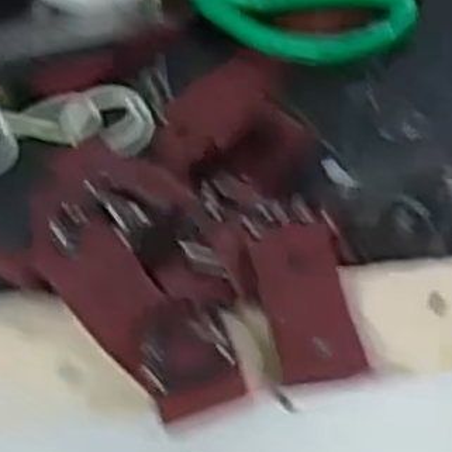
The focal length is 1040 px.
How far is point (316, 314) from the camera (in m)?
0.336
